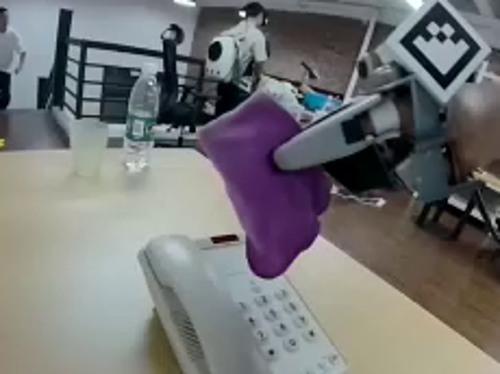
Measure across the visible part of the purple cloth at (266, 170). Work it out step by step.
Physical size ≈ 12.9 cm
Edge pixels: (240, 107), (301, 252)
Size in pixels = √((301 − 240)² + (252 − 107)²) = 157 px
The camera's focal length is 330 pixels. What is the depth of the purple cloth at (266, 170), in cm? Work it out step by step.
Depth = focal length × physical size ÷ size in pixels = 330 × 12.9 ÷ 157 = 27.1 cm
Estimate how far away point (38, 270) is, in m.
0.36
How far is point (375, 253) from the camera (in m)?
2.57
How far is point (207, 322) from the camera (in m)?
0.28
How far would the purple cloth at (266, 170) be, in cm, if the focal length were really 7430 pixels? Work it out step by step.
Depth = focal length × physical size ÷ size in pixels = 7430 × 12.9 ÷ 157 = 610.5 cm
